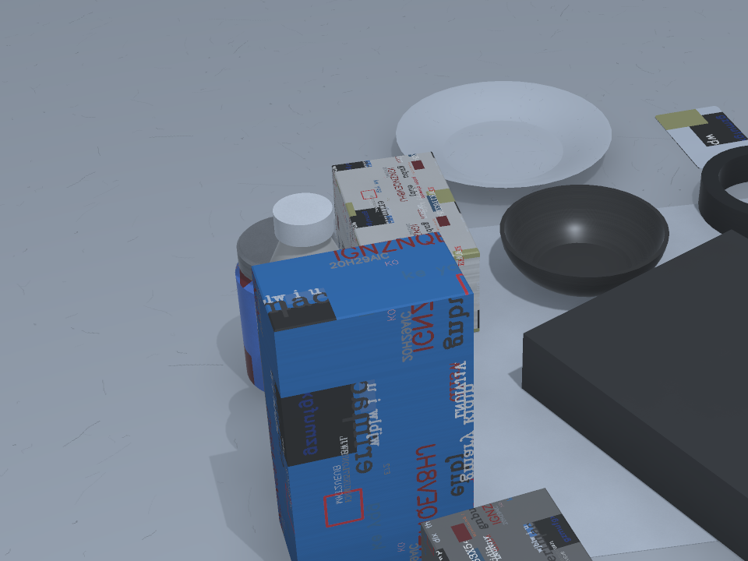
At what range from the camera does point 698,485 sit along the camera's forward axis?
74.9cm

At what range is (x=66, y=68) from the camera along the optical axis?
4.071 feet

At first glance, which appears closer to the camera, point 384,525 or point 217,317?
point 384,525

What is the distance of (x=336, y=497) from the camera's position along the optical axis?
27.67 inches

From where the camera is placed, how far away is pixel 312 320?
0.640 meters

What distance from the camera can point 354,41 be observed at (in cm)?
126.0

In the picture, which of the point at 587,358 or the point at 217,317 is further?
the point at 217,317

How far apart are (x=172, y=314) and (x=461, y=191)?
24.4 centimetres

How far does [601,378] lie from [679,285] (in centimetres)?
10.4

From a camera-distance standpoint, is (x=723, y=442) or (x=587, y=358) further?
(x=587, y=358)

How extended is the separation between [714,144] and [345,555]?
0.517 metres

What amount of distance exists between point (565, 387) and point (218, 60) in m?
0.551

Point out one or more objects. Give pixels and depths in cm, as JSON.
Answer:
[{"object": "box", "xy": [368, 395], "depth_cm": 67.1}, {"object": "plate", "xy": [506, 133], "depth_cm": 110.8}]

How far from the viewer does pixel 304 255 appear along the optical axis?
2.320ft

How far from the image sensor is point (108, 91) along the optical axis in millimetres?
1202

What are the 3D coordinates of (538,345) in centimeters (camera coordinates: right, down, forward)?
(9.6, 3.8, 82.8)

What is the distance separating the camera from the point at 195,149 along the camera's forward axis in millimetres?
1116

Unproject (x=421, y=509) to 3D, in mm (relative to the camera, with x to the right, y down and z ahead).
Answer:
(24, 117, 723)
